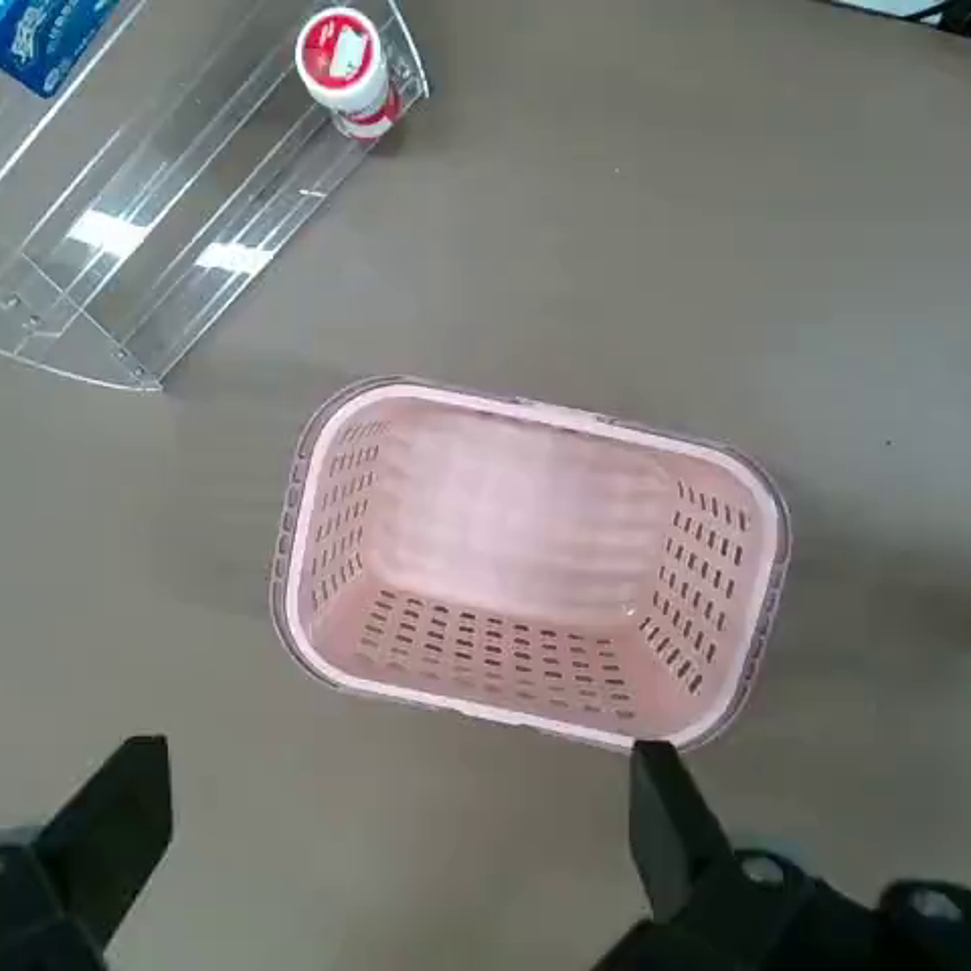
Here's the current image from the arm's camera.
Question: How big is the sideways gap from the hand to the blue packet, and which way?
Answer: left by 19.9 centimetres

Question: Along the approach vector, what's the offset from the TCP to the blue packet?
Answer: around 25.3 centimetres

